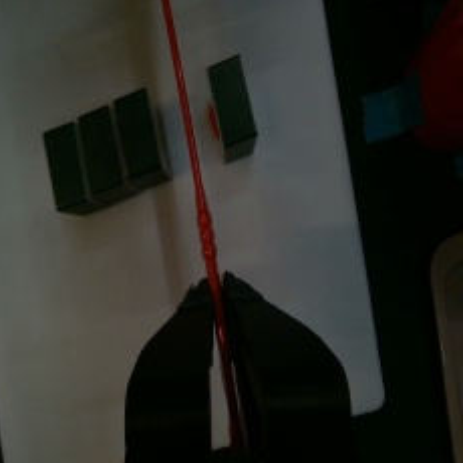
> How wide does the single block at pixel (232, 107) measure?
Approximately 0.018 m.
